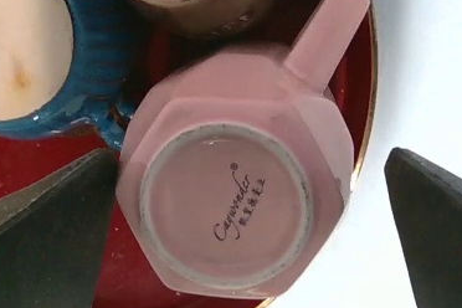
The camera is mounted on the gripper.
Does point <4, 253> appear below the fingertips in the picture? Yes.
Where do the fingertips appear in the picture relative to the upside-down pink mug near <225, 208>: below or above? Above.
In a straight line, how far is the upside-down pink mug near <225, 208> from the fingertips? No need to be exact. 24mm.
